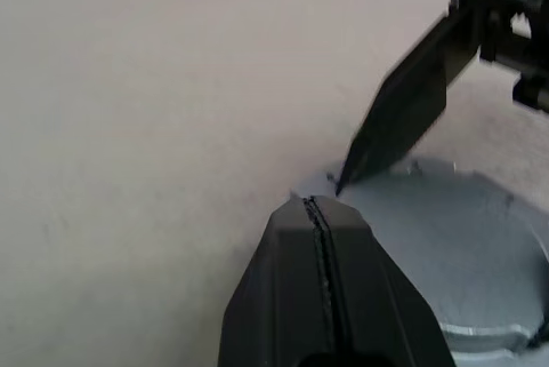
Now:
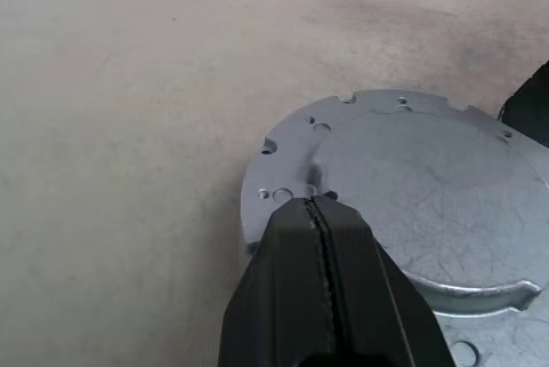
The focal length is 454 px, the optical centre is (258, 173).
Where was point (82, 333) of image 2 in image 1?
[124, 351]
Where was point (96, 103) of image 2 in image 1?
[144, 148]
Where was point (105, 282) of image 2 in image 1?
[146, 308]
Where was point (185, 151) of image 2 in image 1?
[222, 194]
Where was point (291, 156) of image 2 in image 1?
hidden
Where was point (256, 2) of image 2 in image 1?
[291, 63]
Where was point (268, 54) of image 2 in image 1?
[301, 110]
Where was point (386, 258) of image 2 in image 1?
on the gripper
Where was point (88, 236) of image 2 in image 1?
[132, 265]
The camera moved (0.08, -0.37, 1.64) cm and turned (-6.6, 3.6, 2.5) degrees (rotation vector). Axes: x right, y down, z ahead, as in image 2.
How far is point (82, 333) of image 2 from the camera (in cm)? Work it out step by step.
In image 1: (124, 351)
Lens distortion: small
With the camera's turn undone = (124, 351) rotated by (6.6, -3.6, -2.5) degrees = (105, 302)
Parallax in y = 302 - 333 = -31 px
Pixels from centre = 302 - 173 = 129 px
Depth = (focal length × move down - pixels from centre × move ahead) / parallax = (454 × (-0.37) - 129 × 1.64) / (-31) = (-167.98 - 211.56) / (-31) = -379.54 / (-31) = 12.2 cm
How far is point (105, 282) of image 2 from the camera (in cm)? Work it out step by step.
In image 1: (146, 308)
Lens distortion: small
With the camera's turn undone = (146, 308) rotated by (6.6, -3.6, -2.5) degrees = (124, 260)
Parallax in y = 260 - 282 = -22 px
Pixels from centre = 260 - 173 = 87 px
Depth = (focal length × move down - pixels from centre × move ahead) / parallax = (454 × (-0.37) - 87 × 1.64) / (-22) = (-167.98 - 142.68) / (-22) = -310.66 / (-22) = 14.1 cm
